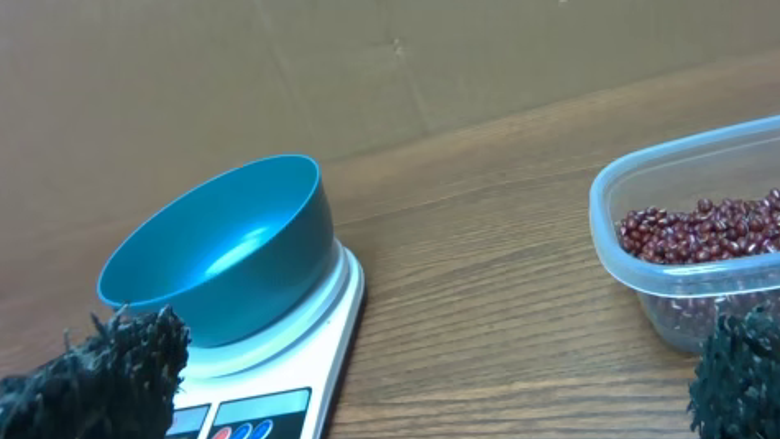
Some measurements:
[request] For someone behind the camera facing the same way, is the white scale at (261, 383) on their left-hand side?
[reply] yes
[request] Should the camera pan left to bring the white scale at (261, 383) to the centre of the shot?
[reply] yes
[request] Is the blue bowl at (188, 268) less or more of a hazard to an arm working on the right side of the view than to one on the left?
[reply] less
